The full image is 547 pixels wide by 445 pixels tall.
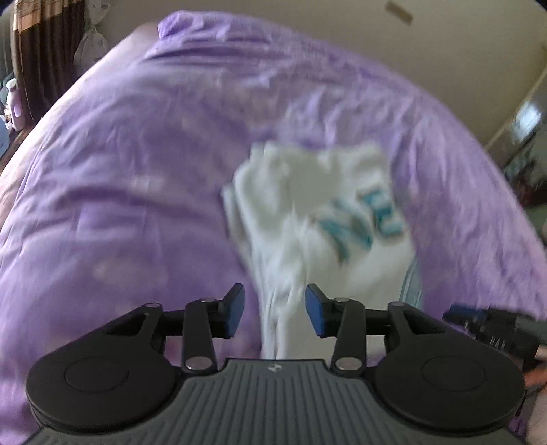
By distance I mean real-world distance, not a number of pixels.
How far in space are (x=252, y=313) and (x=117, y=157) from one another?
0.229 metres

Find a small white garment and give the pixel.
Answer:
(307,204)

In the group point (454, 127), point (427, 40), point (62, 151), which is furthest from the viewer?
point (427, 40)

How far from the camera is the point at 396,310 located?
86 mm

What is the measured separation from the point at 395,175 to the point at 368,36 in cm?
164.0

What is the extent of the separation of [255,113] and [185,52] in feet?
0.806

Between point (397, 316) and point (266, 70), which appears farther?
point (266, 70)

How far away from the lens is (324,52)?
80.2 centimetres

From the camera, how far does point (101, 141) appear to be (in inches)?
9.59

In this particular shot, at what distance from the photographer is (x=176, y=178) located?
277 millimetres

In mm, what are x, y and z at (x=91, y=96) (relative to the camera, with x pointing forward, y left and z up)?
(270, 277, 198)

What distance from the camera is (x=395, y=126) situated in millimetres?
619

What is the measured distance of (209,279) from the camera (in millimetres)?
232

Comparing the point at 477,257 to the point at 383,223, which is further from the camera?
the point at 477,257

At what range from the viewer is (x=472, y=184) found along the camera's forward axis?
0.639 meters

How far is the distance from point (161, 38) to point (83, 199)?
0.598 m

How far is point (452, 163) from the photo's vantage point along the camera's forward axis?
0.647 meters

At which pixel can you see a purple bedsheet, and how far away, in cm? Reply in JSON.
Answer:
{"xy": [137, 172], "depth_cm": 25.2}

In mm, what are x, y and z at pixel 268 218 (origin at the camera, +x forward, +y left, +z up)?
(281, 7, 10)
